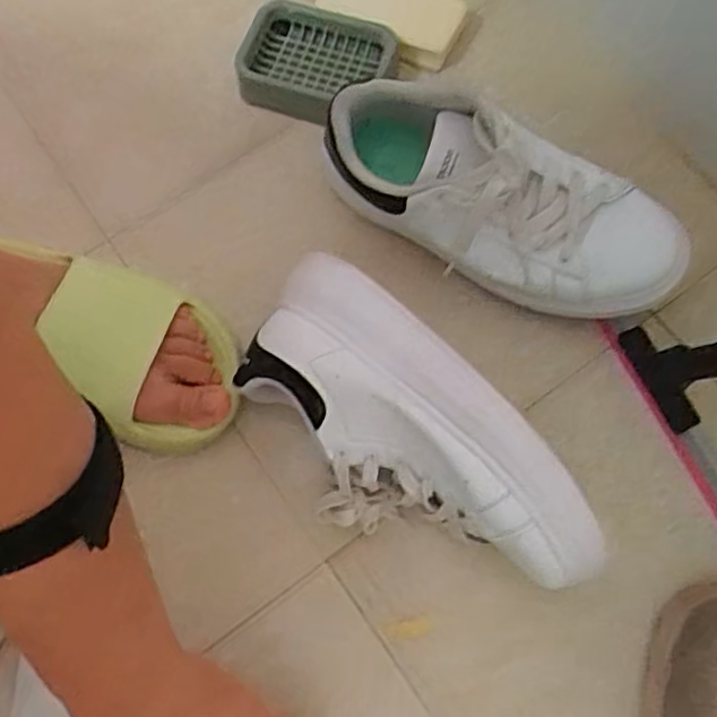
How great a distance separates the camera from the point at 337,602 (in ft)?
1.46

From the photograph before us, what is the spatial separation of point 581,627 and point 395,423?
0.617 feet

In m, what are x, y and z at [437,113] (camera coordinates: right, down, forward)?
(0.054, -0.167, 0.456)

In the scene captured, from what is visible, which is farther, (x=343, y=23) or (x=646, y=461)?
(x=343, y=23)

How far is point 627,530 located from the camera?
0.46 metres

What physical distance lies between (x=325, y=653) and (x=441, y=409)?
18.3 centimetres

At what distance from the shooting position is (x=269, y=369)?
1.407 ft

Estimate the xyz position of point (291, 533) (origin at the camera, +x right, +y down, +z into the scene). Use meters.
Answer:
(-0.046, 0.120, 0.457)

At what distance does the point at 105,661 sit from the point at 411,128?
0.37 meters

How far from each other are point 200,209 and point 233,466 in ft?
0.71

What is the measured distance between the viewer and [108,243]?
0.53 m

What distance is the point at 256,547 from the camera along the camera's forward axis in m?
0.46

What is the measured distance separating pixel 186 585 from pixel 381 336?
8.39 inches

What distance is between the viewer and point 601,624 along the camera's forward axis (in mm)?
435

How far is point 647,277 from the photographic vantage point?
44.0cm

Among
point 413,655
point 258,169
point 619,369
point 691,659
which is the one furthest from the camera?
point 258,169

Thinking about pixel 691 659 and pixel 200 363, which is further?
pixel 200 363

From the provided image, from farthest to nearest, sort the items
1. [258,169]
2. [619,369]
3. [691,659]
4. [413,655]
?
[258,169], [619,369], [413,655], [691,659]

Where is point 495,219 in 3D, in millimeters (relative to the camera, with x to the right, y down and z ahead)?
(91, -92, 442)

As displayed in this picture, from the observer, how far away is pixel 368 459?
1.364 feet

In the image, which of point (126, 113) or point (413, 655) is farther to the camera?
point (126, 113)

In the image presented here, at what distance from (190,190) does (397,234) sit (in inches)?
6.92

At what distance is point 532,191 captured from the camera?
44.0cm
